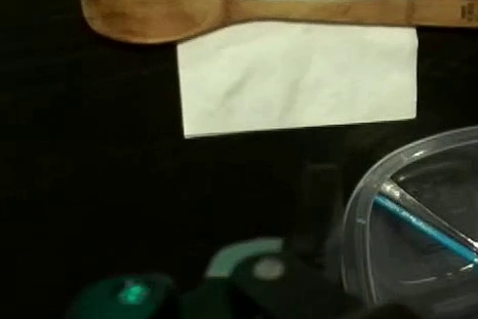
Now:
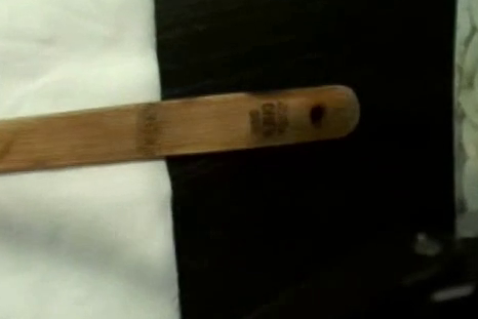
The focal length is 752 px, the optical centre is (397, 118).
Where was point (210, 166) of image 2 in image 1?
[435, 35]
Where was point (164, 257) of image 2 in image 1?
[411, 79]
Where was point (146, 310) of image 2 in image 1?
[400, 106]
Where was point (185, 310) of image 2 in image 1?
[418, 110]
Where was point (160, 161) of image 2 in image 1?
[413, 27]
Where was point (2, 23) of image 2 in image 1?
out of view
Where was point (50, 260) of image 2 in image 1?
[359, 70]
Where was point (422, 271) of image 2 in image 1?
on the gripper
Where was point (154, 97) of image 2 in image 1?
out of view
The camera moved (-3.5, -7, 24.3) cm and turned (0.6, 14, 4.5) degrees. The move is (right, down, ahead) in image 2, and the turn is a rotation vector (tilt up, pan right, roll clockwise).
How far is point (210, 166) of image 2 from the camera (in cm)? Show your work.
Match in image 1: (435, 35)
Lens distortion: small
Corrected for the turn = (435, 35) rotated by (-0.6, -14, -4.5) degrees = (243, 46)
Disparity in y = 46 - 166 = -120 px
Pixels from centre = 46 - 118 = -72 px
Depth = (focal length * move down - pixels from centre * move ahead) / disparity = (752 * (-7) - (-72) * 24.3) / (-120) = (-5264 - (-1749.6)) / (-120) = -3514.4 / (-120) = 29.3 cm
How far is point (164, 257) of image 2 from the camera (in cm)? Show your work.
Match in image 1: (411, 79)
Lens distortion: small
Corrected for the turn = (411, 79) rotated by (-0.6, -14, -4.5) degrees = (222, 92)
Disparity in y = 92 - 257 = -165 px
Pixels from centre = 92 - 118 = -26 px
Depth = (focal length * move down - pixels from centre * move ahead) / disparity = (752 * (-7) - (-26) * 24.3) / (-165) = (-5264 - (-631.8)) / (-165) = -4632.2 / (-165) = 28.1 cm
